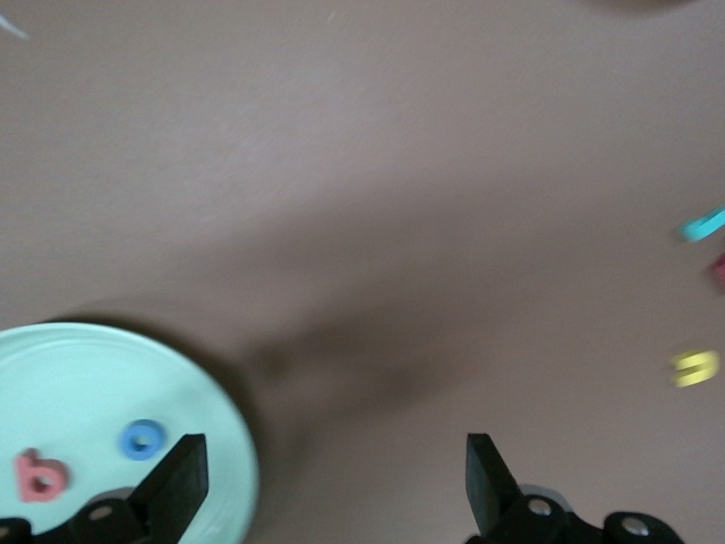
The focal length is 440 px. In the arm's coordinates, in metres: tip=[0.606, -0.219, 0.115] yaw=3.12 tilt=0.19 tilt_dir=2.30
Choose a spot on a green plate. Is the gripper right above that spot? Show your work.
Green plate: at (76, 380)
Going straight down, the gripper lands at: (324, 331)
Error right in the image ≈ -0.148 m
Error up in the image ≈ -0.017 m
Image right, in the arm's axes = (cos(yaw), sin(yaw)) = (cos(3.12), sin(3.12)) = (-1.000, 0.022)
Image up, in the arm's axes = (-sin(yaw), cos(yaw)) = (-0.022, -1.000)
Move = error right × image right + error up × image up = -0.148 × (-1.000, 0.022) + (-0.017) × (-0.022, -1.000) = (0.148, 0.014) m
Target = tip + move = (0.606, -0.219) + (0.148, 0.014) = (0.754, -0.205) m
Length of the move = √(0.148² + 0.014²) = 0.149 m
Lined up (within 0.02 m)? 0.149 ≥ 0.02, so no
